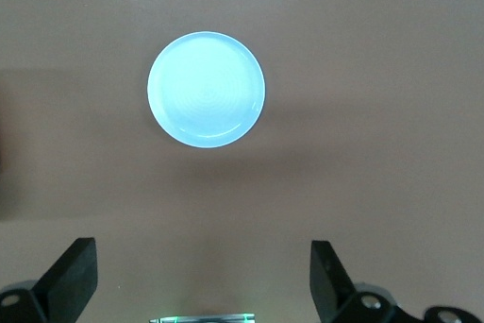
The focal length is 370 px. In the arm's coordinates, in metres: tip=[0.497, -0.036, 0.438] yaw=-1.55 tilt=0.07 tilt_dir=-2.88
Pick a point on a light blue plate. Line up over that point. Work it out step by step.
Light blue plate: at (206, 89)
Where the gripper would land: (217, 102)
Offset right in the image ~ -0.018 m
Offset up in the image ~ 0.021 m
Image right, in the arm's axes = (cos(yaw), sin(yaw)) = (cos(-1.55), sin(-1.55)) = (0.021, -1.000)
Image up, in the arm's axes = (-sin(yaw), cos(yaw)) = (1.000, 0.021)
Move = offset right * image right + offset up * image up = -0.018 * (0.021, -1.000) + 0.021 * (1.000, 0.021) = (0.021, 0.018) m
Target = tip + move = (0.497, -0.036) + (0.021, 0.018) = (0.518, -0.018) m
Distance to move = sqrt(0.021**2 + 0.018**2) = 0.028 m
Already lined up (within 0.02 m)? 0.028 >= 0.02, so no
